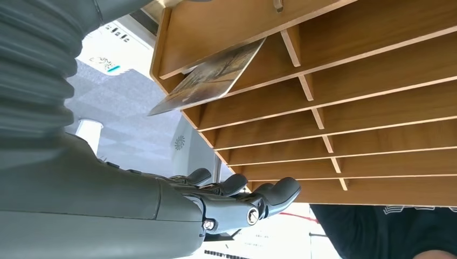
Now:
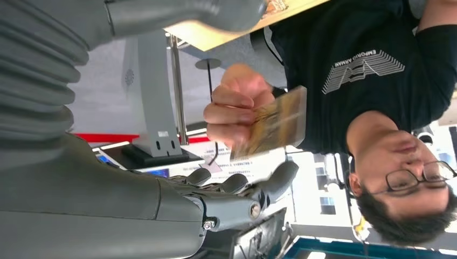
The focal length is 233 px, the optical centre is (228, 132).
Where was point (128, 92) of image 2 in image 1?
[175, 156]
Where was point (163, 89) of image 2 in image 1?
[208, 159]
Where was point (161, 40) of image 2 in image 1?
hidden
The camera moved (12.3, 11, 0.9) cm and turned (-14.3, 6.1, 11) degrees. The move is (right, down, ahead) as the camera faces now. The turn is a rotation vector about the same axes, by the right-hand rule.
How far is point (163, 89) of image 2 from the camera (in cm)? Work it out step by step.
In image 1: (208, 159)
Lens distortion: small
Corrected for the turn = (208, 159) rotated by (14.3, -6.1, -11) degrees = (183, 107)
Shift in x = 183 − 163 = 20 px
Pixels from centre = 183 − 228 = -45 px
Depth = (focal length × move right − pixels from centre × move ahead) / shift = (233 × 12.3 − (-45) × 0.9) / 20 = (2865.9 − (-40.5)) / 20 = 2906.4 / 20 = 145.3 cm
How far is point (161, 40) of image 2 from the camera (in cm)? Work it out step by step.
In image 1: hidden, so can't triangulate
Estimated depth ≈ 152.4 cm
